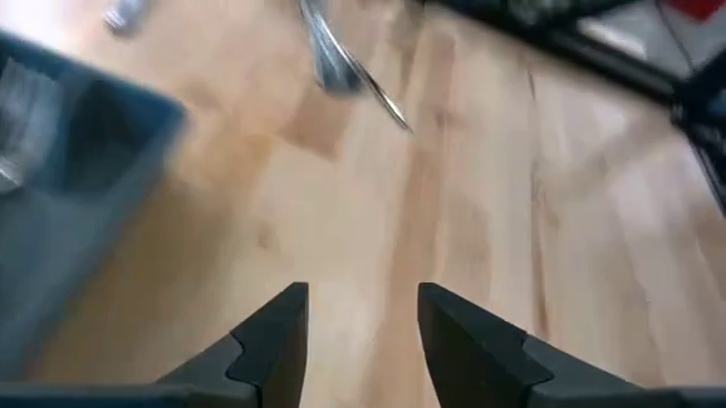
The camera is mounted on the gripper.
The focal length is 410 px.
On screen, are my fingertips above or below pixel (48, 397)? above
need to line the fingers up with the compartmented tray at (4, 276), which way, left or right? left
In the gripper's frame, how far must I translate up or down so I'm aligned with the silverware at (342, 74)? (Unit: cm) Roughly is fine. up by 6 centimeters
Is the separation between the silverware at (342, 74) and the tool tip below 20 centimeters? nope
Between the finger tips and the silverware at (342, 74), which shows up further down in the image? the finger tips
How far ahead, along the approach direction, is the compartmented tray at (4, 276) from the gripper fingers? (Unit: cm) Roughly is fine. approx. 7 centimeters
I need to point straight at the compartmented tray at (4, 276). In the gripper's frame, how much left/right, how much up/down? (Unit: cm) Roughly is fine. left by 16 centimeters, down by 3 centimeters
